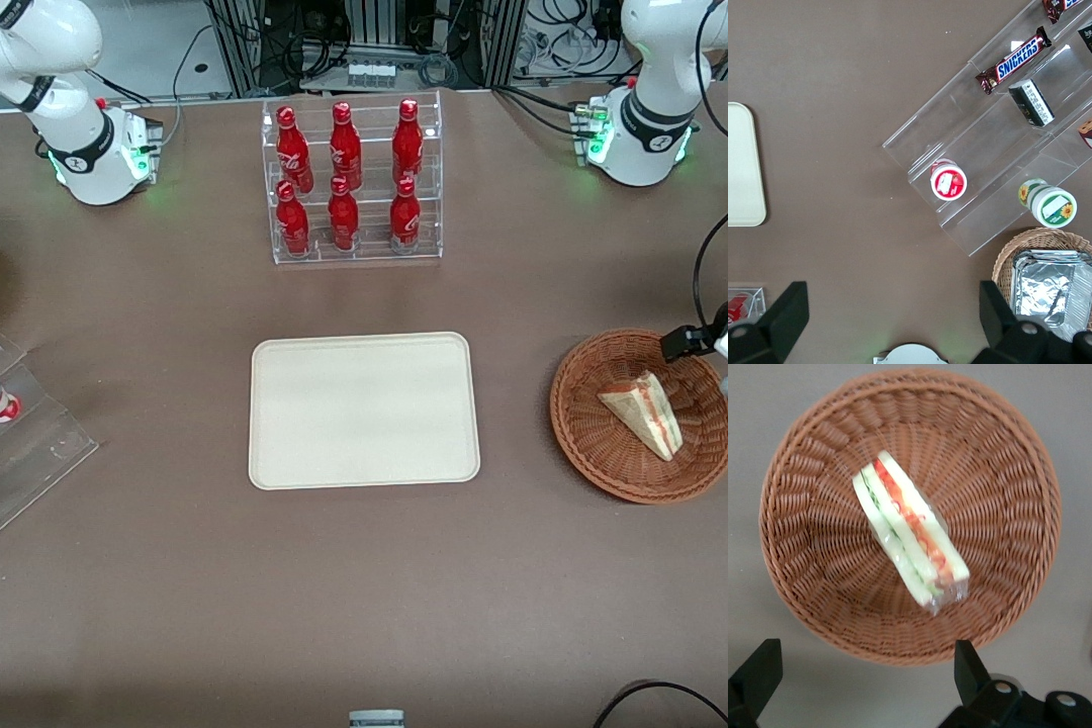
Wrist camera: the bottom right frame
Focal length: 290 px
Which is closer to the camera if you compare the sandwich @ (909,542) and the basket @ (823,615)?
The sandwich

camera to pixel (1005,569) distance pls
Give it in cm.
Approximately 33.2 cm

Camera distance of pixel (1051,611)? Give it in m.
Approximately 0.377 m

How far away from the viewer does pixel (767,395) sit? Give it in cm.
Approximately 29.6 cm

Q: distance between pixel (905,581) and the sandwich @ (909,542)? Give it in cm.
Approximately 3.1 cm

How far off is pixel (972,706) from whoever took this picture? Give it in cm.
Approximately 9.1 cm

